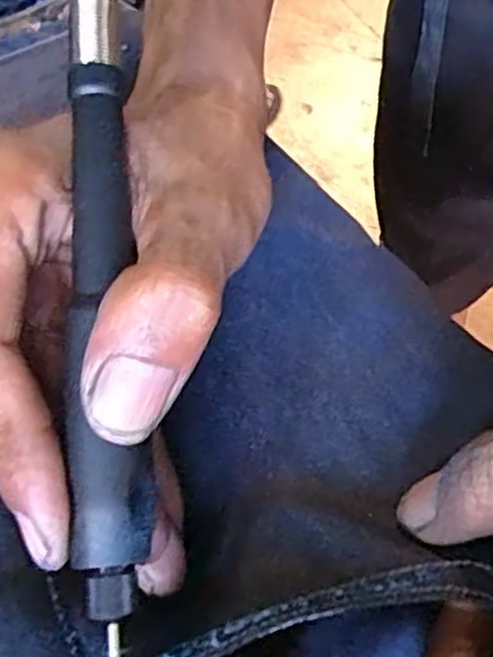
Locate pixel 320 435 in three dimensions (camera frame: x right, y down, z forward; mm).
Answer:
(22, 31, 220)

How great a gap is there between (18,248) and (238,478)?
88mm

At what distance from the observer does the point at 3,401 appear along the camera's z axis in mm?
168

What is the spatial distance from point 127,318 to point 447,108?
1.350 ft

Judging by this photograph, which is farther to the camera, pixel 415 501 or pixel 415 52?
pixel 415 52

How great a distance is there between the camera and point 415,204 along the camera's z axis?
0.622 metres

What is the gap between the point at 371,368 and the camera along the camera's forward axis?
227mm

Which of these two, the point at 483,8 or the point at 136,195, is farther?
the point at 483,8

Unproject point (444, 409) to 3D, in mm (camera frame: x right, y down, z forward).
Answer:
(57, 23, 216)

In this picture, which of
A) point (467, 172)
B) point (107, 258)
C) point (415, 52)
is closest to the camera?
point (107, 258)

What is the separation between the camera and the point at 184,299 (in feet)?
0.522

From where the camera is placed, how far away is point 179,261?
164 millimetres

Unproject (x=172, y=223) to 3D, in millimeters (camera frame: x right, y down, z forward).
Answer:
(-17, -25, 175)

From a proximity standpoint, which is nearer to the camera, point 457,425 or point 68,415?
point 68,415

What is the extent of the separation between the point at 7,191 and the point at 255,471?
0.332 feet

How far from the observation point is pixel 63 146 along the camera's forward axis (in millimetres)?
192

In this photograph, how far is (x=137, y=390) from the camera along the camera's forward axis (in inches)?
6.48

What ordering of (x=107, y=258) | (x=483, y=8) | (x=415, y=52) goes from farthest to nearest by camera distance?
(x=415, y=52)
(x=483, y=8)
(x=107, y=258)

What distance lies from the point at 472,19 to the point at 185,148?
338 millimetres

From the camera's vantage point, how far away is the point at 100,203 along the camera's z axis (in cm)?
18.5

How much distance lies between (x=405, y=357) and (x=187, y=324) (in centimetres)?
8.9

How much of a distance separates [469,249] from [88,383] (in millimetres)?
536

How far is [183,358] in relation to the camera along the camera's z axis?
168 millimetres
